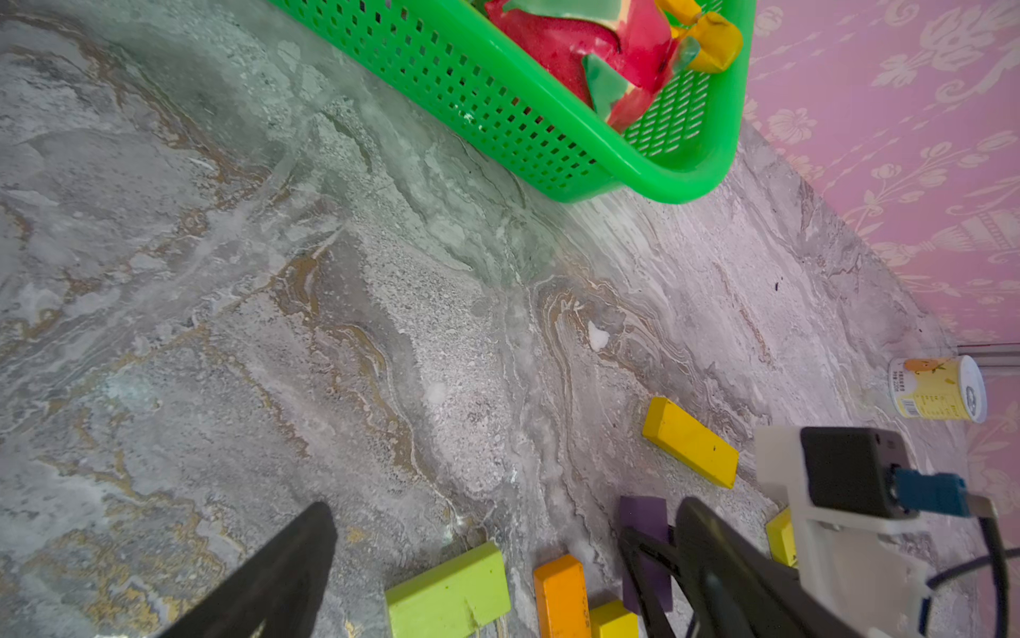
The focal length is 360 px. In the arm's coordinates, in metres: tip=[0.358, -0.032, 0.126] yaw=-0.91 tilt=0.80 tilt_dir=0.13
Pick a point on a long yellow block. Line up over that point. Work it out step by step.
Long yellow block: pixel (674, 430)
Spot straight below the gripper: (409, 451)
Error right in the image ≈ 0.191 m
Error up in the image ≈ 0.003 m
Image right, in the arm's axes = (cos(yaw), sin(yaw)) = (cos(-0.91), sin(-0.91)) = (0.614, -0.790)
Image up, in the arm's axes = (-sin(yaw), cos(yaw)) = (0.790, 0.614)
Move = error right × image right + error up × image up = 0.191 × (0.614, -0.790) + 0.003 × (0.790, 0.614) = (0.120, -0.149) m
New position = tip + move = (0.358, -0.032) + (0.120, -0.149) = (0.478, -0.181) m
Length of the move = √(0.120² + (-0.149)²) = 0.191 m
Already lined up (within 0.02 m)? 0.191 ≥ 0.02, so no
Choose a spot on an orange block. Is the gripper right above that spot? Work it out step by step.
Orange block: pixel (561, 592)
Spot straight below the gripper: (409, 451)
Error right in the image ≈ 0.088 m
Error up in the image ≈ -0.076 m
Image right, in the arm's axes = (cos(yaw), sin(yaw)) = (cos(-0.91), sin(-0.91)) = (0.614, -0.790)
Image up, in the arm's axes = (-sin(yaw), cos(yaw)) = (0.790, 0.614)
Move = error right × image right + error up × image up = 0.088 × (0.614, -0.790) + (-0.076) × (0.790, 0.614) = (-0.006, -0.116) m
New position = tip + move = (0.358, -0.032) + (-0.006, -0.116) = (0.352, -0.148) m
Length of the move = √((-0.006)² + (-0.116)²) = 0.116 m
Lined up (within 0.02 m)? 0.116 ≥ 0.02, so no
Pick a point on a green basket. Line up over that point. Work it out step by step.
Green basket: pixel (430, 45)
Spot straight below the gripper: (409, 451)
Error right in the image ≈ -0.013 m (as if seen from straight overhead; perspective puts the point's pixel right of the landing spot)
Error up in the image ≈ 0.179 m
Image right, in the arm's axes = (cos(yaw), sin(yaw)) = (cos(-0.91), sin(-0.91)) = (0.614, -0.790)
Image up, in the arm's axes = (-sin(yaw), cos(yaw)) = (0.790, 0.614)
Move = error right × image right + error up × image up = -0.013 × (0.614, -0.790) + 0.179 × (0.790, 0.614) = (0.133, 0.120) m
New position = tip + move = (0.358, -0.032) + (0.133, 0.120) = (0.491, 0.088) m
Length of the move = √(0.133² + 0.120²) = 0.179 m
Already lined up (within 0.02 m)? 0.179 ≥ 0.02, so no
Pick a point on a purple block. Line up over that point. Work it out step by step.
Purple block: pixel (643, 510)
Spot straight below the gripper: (409, 451)
Error right in the image ≈ 0.156 m
Error up in the image ≈ -0.044 m
Image right, in the arm's axes = (cos(yaw), sin(yaw)) = (cos(-0.91), sin(-0.91)) = (0.614, -0.790)
Image up, in the arm's axes = (-sin(yaw), cos(yaw)) = (0.790, 0.614)
Move = error right × image right + error up × image up = 0.156 × (0.614, -0.790) + (-0.044) × (0.790, 0.614) = (0.061, -0.150) m
New position = tip + move = (0.358, -0.032) + (0.061, -0.150) = (0.419, -0.182) m
Length of the move = √(0.061² + (-0.150)²) = 0.162 m
Already lined up (within 0.02 m)? 0.162 ≥ 0.02, so no
